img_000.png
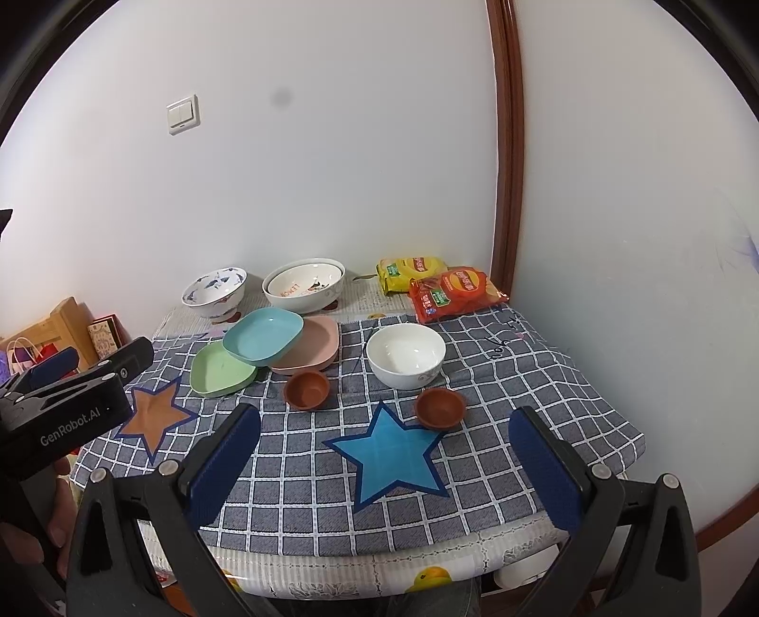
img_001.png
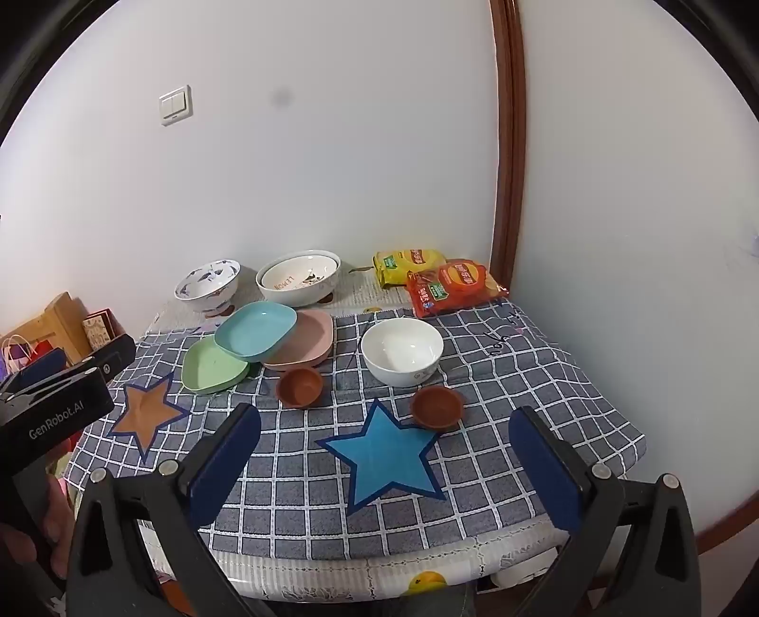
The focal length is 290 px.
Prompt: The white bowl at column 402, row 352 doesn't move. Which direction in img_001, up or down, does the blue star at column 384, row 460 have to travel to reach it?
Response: Up

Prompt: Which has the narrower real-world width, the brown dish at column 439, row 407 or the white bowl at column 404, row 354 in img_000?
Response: The brown dish

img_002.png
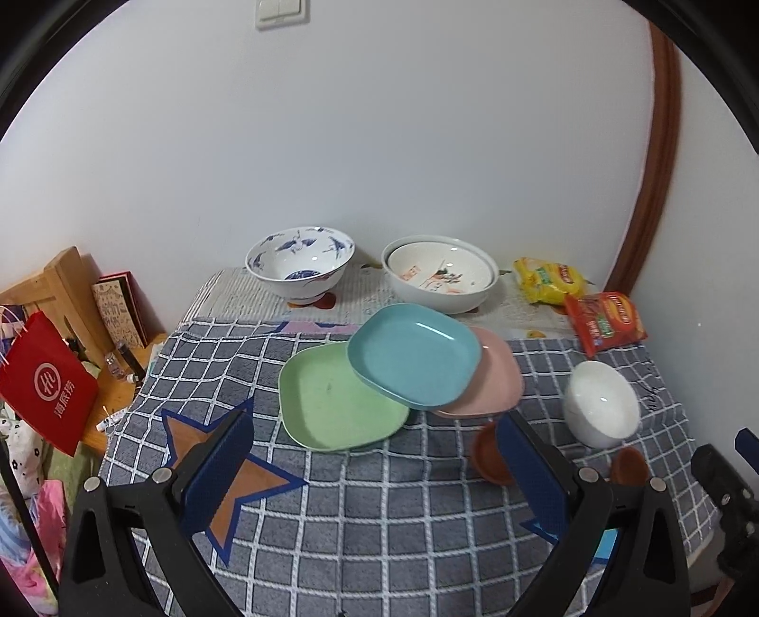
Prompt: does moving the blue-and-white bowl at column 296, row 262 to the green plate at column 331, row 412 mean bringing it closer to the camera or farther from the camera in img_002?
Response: Closer

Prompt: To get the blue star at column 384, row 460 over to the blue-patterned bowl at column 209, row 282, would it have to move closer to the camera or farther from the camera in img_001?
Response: Farther

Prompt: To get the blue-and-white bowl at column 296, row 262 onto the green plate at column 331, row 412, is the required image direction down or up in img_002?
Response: Down

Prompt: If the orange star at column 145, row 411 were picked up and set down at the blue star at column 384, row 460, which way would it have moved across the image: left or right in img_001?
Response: Right

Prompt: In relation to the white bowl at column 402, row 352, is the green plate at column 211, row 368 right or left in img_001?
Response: Left

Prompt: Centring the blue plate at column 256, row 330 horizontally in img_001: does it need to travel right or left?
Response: Right

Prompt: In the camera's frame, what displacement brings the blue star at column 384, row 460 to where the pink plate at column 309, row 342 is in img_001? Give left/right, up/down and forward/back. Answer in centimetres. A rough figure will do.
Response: Left by 14 centimeters, then up by 14 centimeters, then forward by 19 centimeters

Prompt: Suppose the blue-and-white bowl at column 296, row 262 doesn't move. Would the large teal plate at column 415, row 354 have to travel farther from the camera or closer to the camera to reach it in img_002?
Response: Farther

